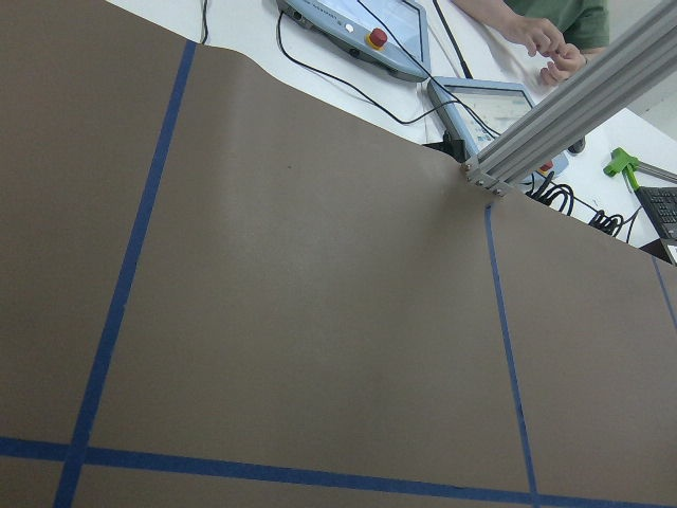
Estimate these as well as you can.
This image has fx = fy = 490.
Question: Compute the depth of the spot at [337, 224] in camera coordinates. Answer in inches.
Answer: 19.4 inches

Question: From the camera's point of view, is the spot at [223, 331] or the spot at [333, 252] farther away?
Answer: the spot at [333, 252]

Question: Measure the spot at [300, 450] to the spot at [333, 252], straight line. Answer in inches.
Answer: 7.2 inches

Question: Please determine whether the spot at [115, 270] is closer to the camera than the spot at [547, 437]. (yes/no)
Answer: yes

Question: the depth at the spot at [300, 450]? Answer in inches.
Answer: 14.5 inches

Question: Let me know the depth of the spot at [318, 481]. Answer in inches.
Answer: 14.4 inches

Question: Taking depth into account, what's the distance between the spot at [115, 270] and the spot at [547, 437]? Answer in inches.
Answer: 17.5 inches

